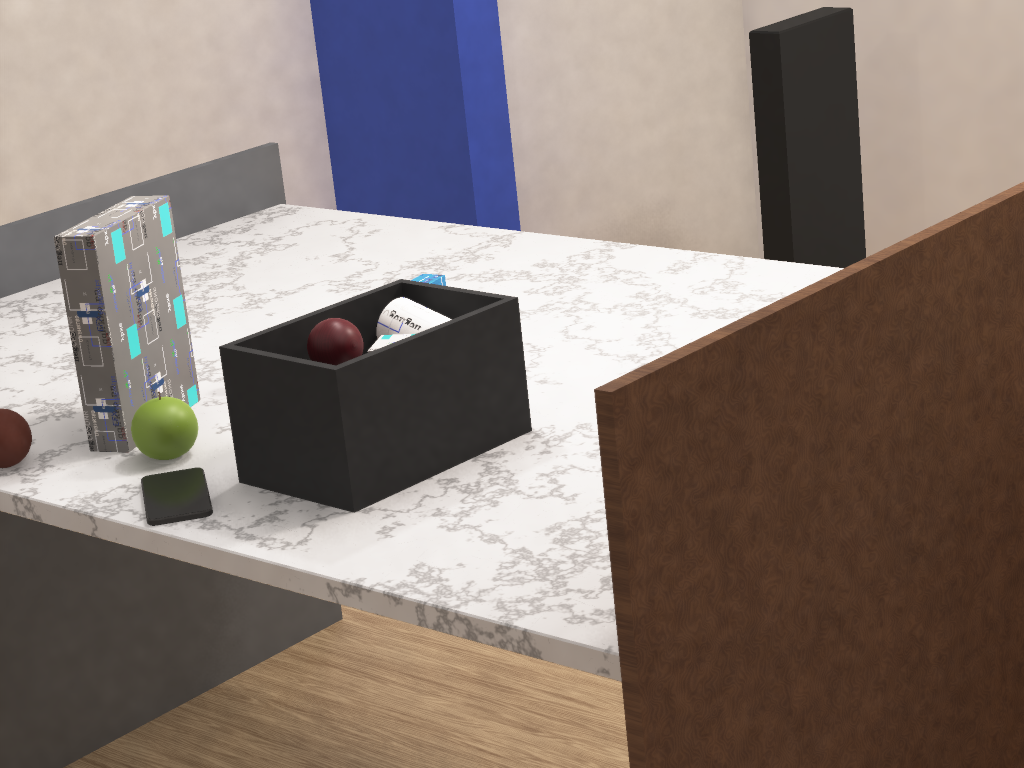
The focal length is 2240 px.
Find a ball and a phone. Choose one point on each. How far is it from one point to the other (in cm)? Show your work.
Ball: pixel (334, 342), depth ≈ 261.8 cm
Phone: pixel (176, 496), depth ≈ 261.1 cm
Offset across the image ≈ 25.7 cm
Depth offset = 261.8 − 261.1 = 0.7 cm
Total distance = √(offset across the image² + depth offset²) = √(25.7² + 0.7²) = 25.7 cm
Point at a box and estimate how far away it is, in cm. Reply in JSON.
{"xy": [126, 316], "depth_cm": 279.3}
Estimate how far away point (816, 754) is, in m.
2.343
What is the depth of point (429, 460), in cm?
260.3
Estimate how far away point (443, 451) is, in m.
2.618
